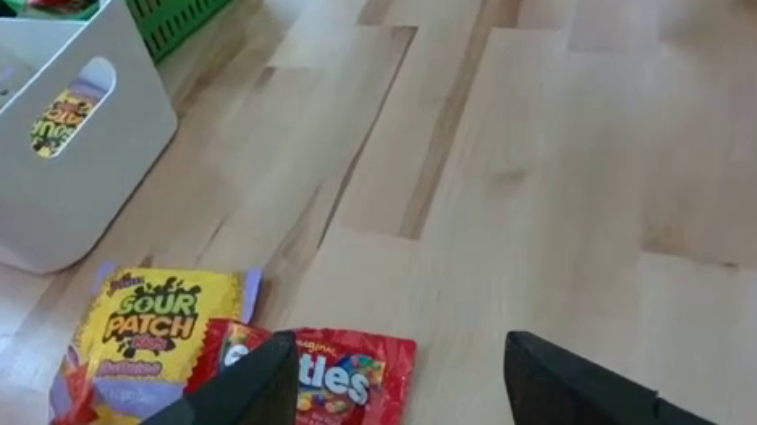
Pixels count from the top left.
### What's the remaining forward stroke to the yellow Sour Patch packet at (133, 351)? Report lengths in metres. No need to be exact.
0.09m more.

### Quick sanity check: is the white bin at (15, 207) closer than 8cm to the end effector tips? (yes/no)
no

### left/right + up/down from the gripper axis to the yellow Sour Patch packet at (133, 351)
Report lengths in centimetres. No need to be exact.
It's 10cm to the left and 5cm down in the gripper's frame.

